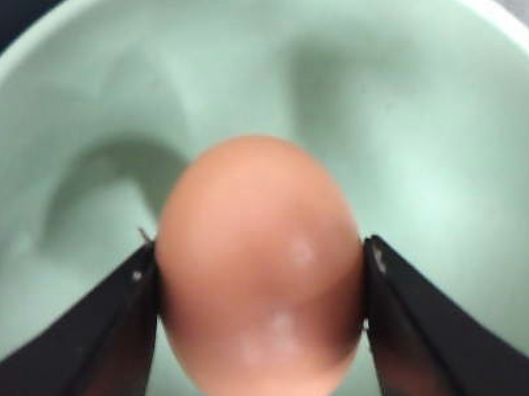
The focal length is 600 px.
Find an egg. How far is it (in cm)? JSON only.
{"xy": [260, 243], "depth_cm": 10.2}
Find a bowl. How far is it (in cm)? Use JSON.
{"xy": [343, 48], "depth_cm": 13.9}
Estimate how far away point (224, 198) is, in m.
0.106
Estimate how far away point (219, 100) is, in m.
0.158
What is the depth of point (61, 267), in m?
0.145
